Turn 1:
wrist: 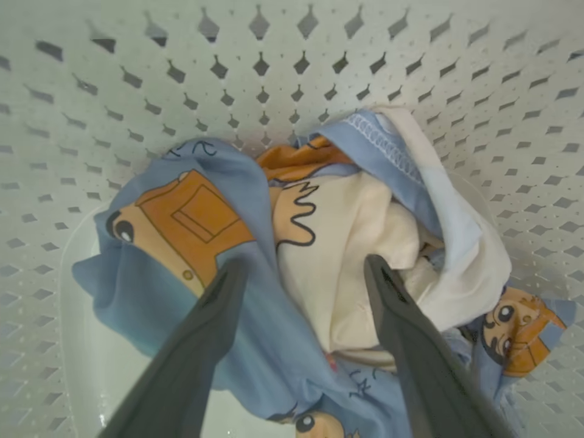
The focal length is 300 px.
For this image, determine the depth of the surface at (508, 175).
123 millimeters
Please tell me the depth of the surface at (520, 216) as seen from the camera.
130 millimeters
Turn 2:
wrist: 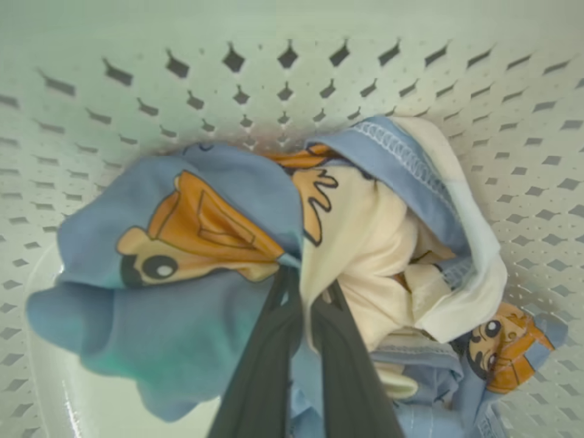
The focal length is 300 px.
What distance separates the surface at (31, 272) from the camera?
143 millimeters
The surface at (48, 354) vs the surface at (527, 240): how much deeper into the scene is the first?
40 millimeters
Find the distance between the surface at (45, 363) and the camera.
153 millimeters
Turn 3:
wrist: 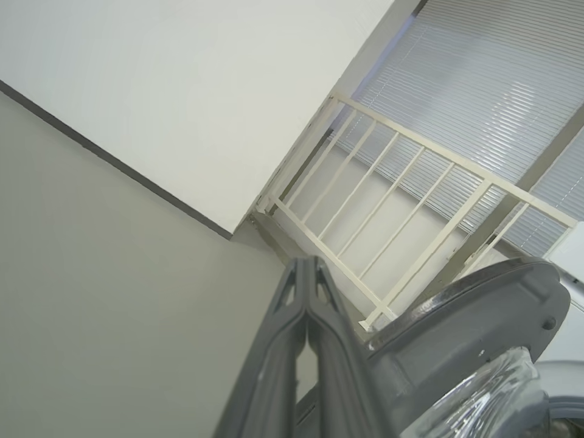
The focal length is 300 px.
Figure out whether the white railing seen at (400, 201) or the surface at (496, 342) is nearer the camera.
the surface at (496, 342)
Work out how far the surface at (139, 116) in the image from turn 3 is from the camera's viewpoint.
1315 millimeters
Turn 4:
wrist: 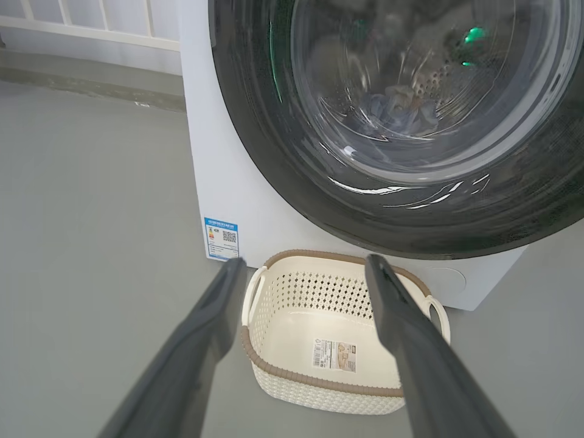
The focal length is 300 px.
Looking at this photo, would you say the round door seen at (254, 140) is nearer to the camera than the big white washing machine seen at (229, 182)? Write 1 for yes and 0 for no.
1
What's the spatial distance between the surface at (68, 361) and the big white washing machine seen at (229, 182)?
370 millimeters
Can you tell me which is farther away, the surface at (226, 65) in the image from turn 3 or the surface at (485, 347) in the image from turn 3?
the surface at (226, 65) in the image from turn 3
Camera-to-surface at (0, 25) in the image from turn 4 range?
1068 millimeters
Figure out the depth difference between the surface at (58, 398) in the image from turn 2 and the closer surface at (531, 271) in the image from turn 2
34 millimeters
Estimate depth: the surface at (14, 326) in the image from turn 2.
144 millimeters
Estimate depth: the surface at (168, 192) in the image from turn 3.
1433 millimeters
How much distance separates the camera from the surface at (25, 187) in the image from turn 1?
114 millimeters
